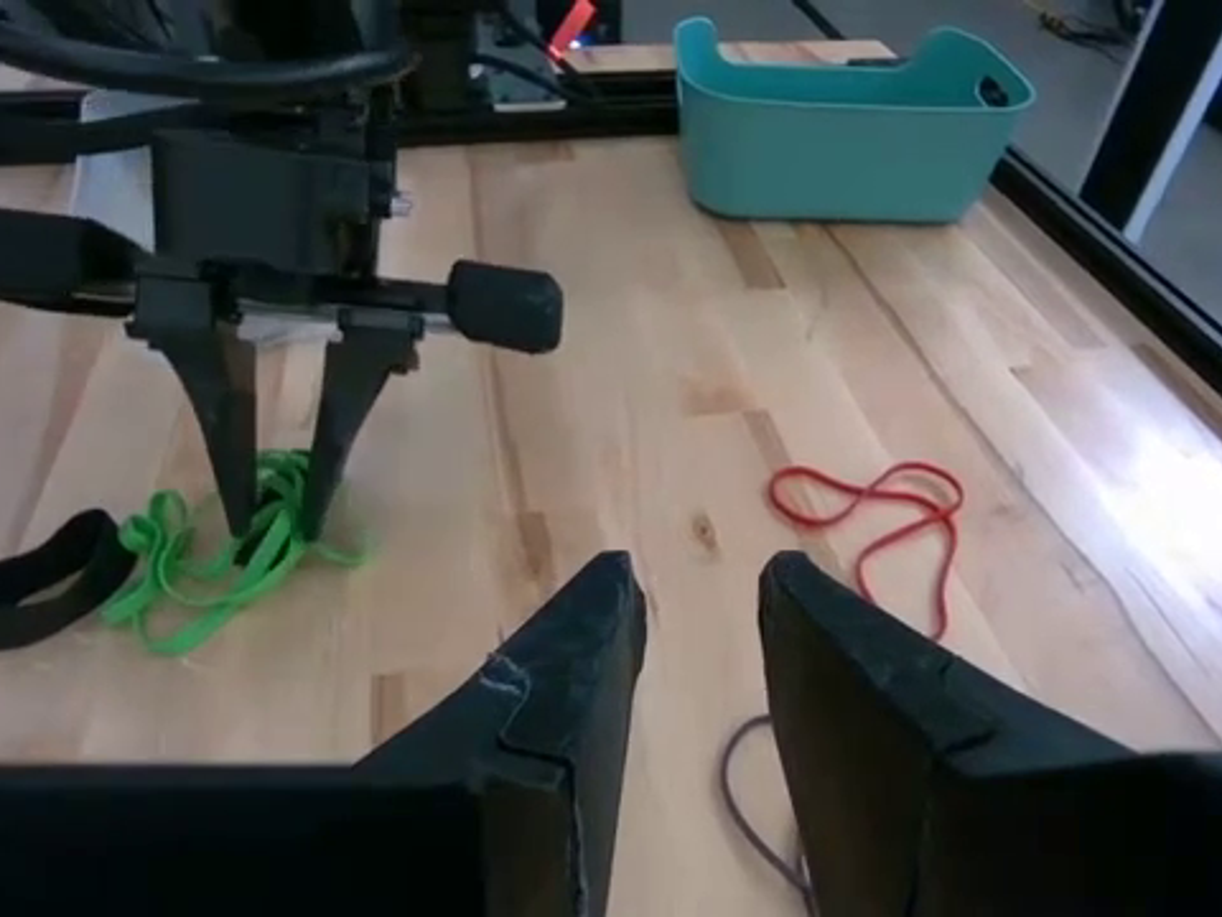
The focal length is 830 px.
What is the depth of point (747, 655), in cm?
28.8
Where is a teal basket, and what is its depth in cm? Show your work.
Pixel: (821, 141)
Endpoints: (679, 116), (1013, 130)
Apparent size = sqrt((1013 - 679)**2 + (130 - 116)**2) = 334 px
True size ~ 18.7 cm
Distance from the camera = focal length * true size / apparent size = 830 * 18.7 / 334 = 46.5 cm
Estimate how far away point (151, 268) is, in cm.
25.7
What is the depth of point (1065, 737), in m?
0.062
